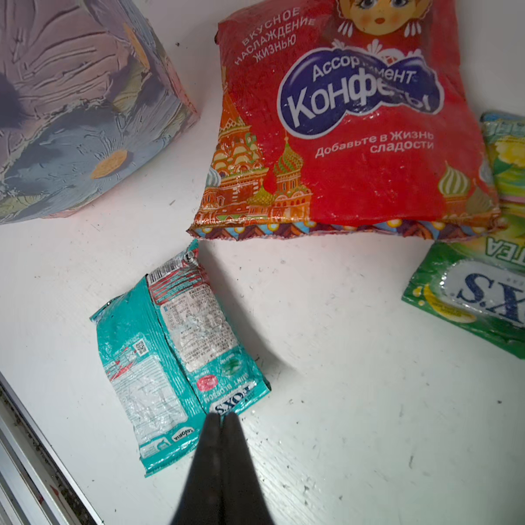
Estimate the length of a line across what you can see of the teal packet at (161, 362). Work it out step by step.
Real size ≈ 11.7 cm
Edges: (113, 387), (231, 328)
Apparent size = sqrt((231 - 113)^2 + (387 - 328)^2) = 132 px
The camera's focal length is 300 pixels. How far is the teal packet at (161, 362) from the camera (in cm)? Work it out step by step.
Distance = focal length * real size / apparent size = 300 * 11.7 / 132 = 26.6 cm
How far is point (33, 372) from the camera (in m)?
0.356
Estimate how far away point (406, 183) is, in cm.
19.8
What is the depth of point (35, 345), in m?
0.363
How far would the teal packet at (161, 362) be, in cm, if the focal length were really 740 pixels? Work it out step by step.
Distance = focal length * real size / apparent size = 740 * 11.7 / 132 = 65.6 cm
